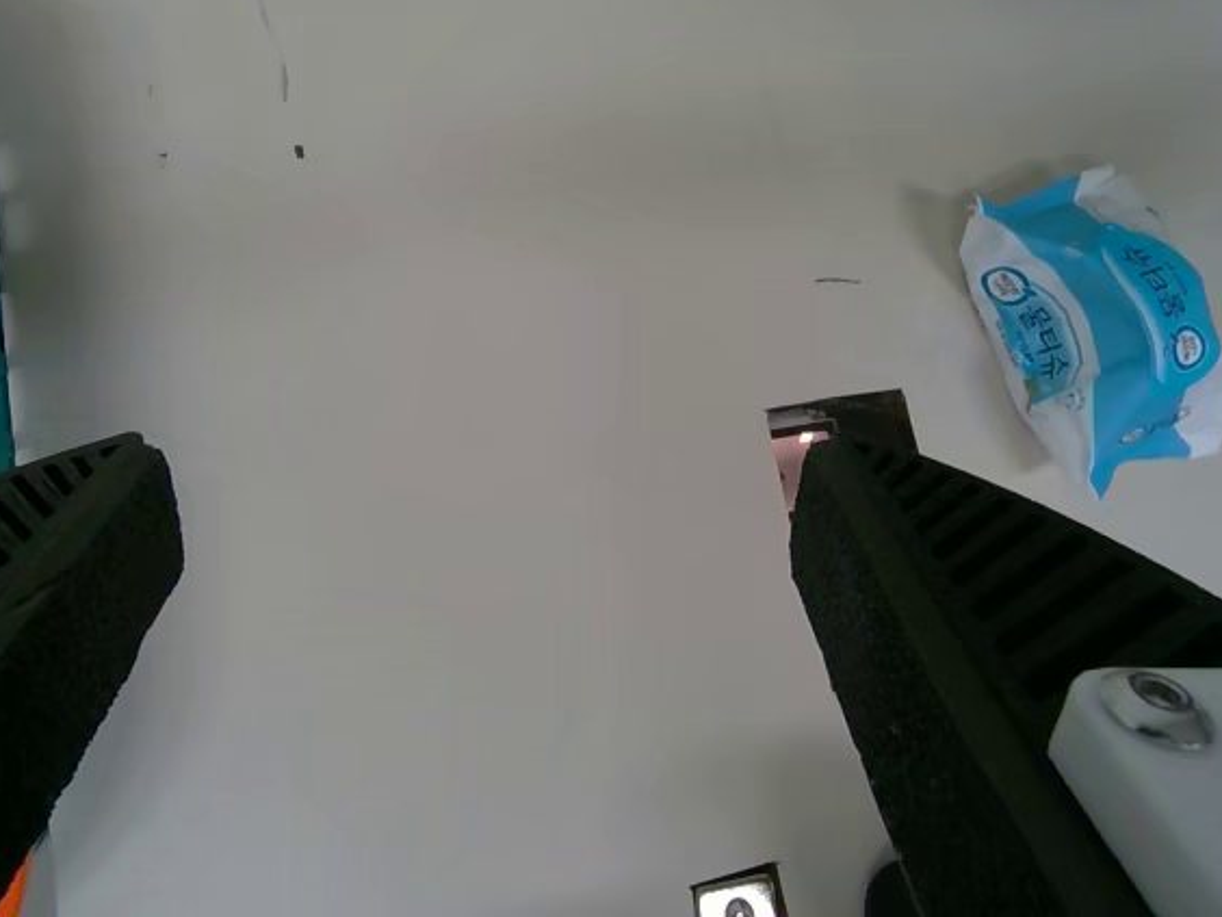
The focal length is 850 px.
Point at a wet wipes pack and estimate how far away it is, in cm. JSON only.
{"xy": [1093, 308], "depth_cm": 36.0}
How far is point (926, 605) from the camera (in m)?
0.082
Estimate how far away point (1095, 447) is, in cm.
36.2
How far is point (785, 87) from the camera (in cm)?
42.3
